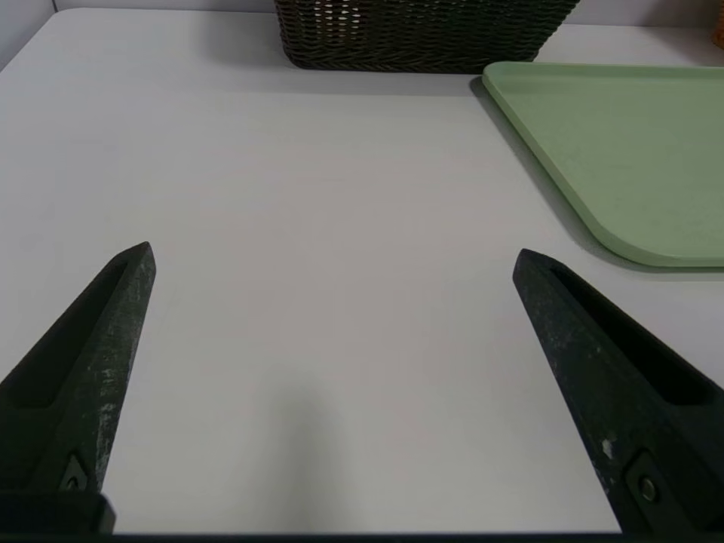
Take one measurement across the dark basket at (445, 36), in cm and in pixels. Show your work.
True span ~ 23.8 cm
Edge pixels: (281, 36), (549, 36)
Apparent span = 549 - 281 = 268 px
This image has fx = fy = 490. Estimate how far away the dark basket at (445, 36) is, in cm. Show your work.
Depth = focal length * true span / apparent span = 490 * 23.8 / 268 = 43.5 cm
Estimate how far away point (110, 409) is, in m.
0.091
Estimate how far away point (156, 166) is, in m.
0.327
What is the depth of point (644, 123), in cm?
39.6
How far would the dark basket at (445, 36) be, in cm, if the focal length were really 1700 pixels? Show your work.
Depth = focal length * true span / apparent span = 1700 * 23.8 / 268 = 151.0 cm
